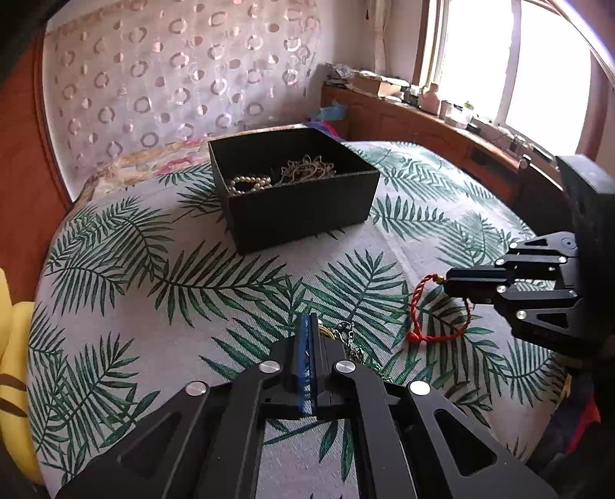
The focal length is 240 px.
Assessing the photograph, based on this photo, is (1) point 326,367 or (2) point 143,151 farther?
(2) point 143,151

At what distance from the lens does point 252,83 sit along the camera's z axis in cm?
152.0

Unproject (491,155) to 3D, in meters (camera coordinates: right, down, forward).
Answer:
(0.957, -0.551, 0.851)

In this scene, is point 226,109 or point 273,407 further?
point 226,109

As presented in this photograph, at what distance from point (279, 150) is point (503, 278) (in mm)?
256

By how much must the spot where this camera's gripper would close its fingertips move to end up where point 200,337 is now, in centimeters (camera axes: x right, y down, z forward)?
(-6.8, 1.4, 0.4)

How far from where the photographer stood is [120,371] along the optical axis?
10.7cm

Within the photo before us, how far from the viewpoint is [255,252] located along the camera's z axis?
18.7 centimetres

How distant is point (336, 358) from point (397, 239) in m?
0.157

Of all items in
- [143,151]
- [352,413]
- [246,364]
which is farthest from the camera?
[143,151]

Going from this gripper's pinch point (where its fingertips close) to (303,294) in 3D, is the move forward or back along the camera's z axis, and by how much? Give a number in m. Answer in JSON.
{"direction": "forward", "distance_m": 0.033}

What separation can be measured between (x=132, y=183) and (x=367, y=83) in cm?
170.0

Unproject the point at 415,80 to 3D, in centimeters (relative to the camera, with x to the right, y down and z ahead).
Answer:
(88.4, -147.2, 135.0)

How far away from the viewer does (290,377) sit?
74 millimetres

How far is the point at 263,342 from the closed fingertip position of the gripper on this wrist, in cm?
3.2

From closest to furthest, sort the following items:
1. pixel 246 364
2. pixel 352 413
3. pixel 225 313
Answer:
pixel 352 413 → pixel 246 364 → pixel 225 313

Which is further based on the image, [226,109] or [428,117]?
[226,109]

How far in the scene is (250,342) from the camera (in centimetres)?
13.7

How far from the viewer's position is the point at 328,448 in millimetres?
97

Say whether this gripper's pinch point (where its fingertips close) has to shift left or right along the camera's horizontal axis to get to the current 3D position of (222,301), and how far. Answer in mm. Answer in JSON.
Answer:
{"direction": "left", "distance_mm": 58}

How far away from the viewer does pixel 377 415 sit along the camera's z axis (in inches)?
2.12

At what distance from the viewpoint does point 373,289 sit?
17.1 cm

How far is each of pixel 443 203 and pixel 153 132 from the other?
205.7 centimetres

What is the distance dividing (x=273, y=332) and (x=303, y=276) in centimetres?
5.0

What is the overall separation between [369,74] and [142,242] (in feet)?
6.295

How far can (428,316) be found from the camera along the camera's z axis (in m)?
0.157

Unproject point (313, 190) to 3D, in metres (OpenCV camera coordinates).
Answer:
(0.005, -0.052, 0.167)
